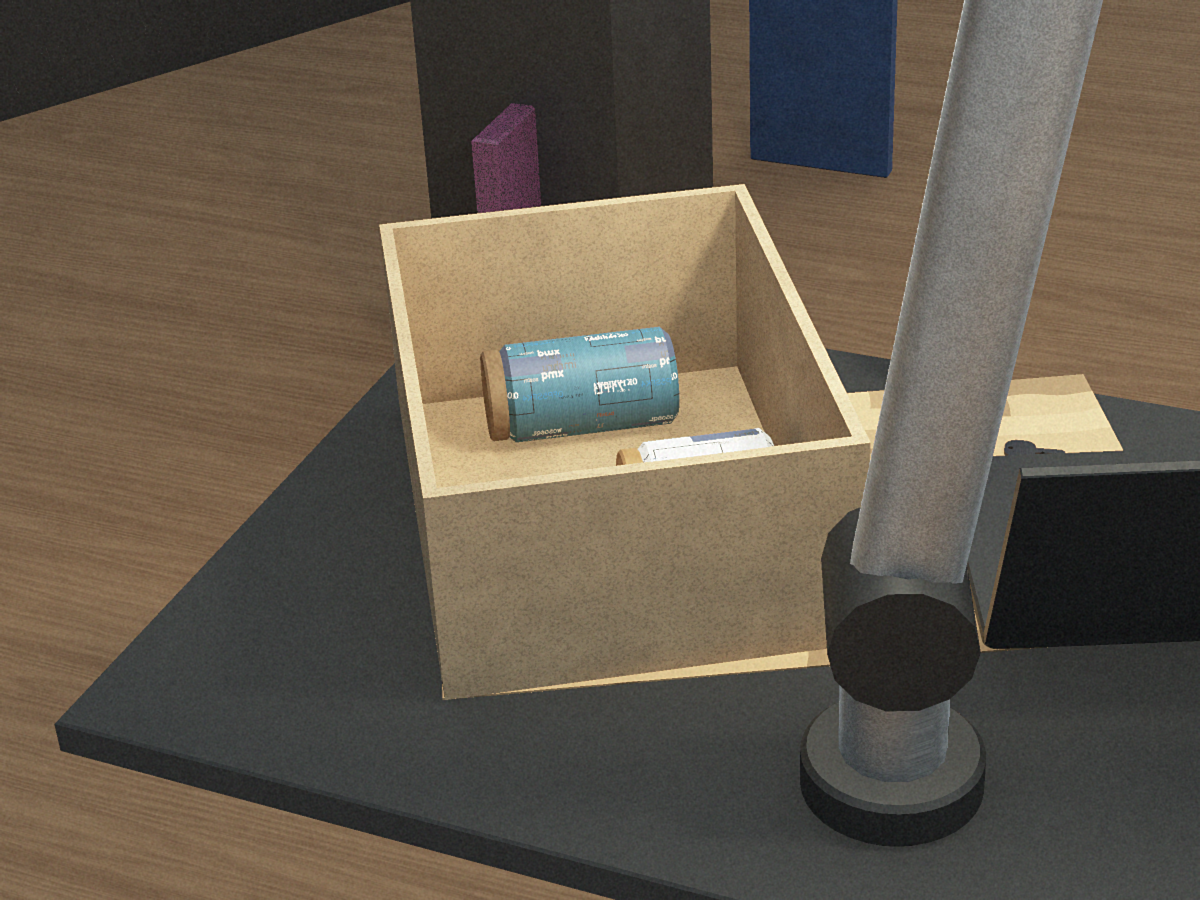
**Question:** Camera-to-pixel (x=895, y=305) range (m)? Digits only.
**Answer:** 3.54

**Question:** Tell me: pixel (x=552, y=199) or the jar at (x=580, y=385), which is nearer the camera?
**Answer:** jar at (x=580, y=385)

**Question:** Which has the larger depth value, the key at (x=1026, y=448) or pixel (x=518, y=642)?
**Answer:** key at (x=1026, y=448)

